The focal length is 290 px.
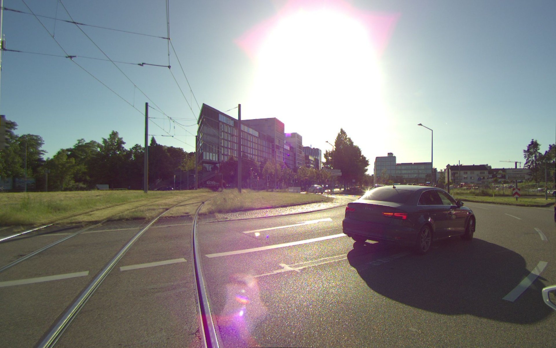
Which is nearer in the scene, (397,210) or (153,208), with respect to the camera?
(397,210)

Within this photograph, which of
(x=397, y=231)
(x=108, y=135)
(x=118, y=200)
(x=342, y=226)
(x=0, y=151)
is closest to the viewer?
(x=397, y=231)

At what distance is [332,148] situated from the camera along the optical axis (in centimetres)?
6858

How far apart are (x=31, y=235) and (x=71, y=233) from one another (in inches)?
36.6

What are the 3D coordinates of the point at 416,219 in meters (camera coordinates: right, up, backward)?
(2.77, -0.85, -5.78)

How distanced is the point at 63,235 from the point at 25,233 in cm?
105

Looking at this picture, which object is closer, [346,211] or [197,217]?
[346,211]

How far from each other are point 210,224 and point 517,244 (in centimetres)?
845

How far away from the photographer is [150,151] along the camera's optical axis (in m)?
65.9

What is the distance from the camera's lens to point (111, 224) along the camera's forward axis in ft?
31.1

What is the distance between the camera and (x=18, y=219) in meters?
9.20

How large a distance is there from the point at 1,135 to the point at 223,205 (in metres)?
8.23

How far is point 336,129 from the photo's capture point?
236 feet

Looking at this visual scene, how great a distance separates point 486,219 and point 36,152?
9864 centimetres

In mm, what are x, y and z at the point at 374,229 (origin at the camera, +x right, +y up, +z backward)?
(1808, -983, -5459)

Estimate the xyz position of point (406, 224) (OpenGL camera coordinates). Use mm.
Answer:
(2464, -913, -5577)

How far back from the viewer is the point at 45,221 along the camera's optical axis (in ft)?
31.7

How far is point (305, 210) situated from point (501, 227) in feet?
24.4

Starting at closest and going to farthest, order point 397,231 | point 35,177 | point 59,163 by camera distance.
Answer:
point 397,231
point 59,163
point 35,177

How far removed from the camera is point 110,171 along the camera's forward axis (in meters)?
61.5

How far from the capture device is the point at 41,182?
68.8 meters

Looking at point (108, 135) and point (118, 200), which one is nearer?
point (118, 200)

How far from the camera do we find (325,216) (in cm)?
1135
